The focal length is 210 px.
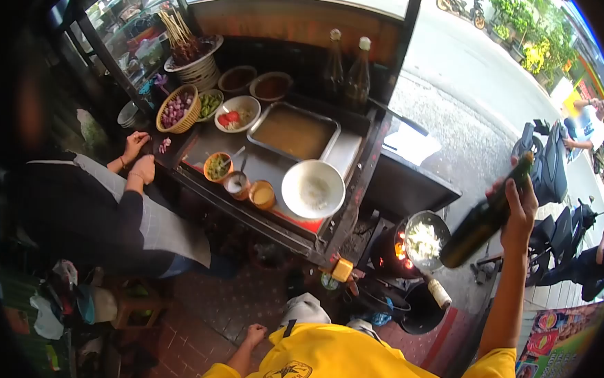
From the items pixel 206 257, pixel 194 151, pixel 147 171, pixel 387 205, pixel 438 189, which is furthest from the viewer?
pixel 387 205

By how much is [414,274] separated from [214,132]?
0.900 m

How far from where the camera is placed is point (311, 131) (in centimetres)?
61.2

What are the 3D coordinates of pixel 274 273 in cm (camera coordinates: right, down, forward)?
(-16.4, 50.3, 118.2)

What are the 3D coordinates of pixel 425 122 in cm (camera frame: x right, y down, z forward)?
(118.2, -63.8, 170.1)

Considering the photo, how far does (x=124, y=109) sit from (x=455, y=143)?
250.9cm

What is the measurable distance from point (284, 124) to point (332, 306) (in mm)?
997

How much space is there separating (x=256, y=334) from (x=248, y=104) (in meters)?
0.748

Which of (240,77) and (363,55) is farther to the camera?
(240,77)

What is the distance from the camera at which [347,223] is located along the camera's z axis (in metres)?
0.534

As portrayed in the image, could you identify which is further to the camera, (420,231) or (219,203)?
(420,231)

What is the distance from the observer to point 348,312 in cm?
89.5

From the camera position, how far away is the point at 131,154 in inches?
22.11

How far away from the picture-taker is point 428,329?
0.830 m

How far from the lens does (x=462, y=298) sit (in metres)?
1.084

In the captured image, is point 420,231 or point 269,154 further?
point 420,231

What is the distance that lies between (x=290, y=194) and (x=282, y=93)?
1.164 feet

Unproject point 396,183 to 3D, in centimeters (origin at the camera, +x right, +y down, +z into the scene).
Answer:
(58.8, -3.2, 122.2)

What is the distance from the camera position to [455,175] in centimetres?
153.4

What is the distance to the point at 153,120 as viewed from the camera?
671mm

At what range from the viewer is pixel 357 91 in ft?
1.694

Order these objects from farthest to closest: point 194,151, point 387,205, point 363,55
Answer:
1. point 387,205
2. point 194,151
3. point 363,55

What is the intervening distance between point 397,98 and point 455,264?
1.935 meters
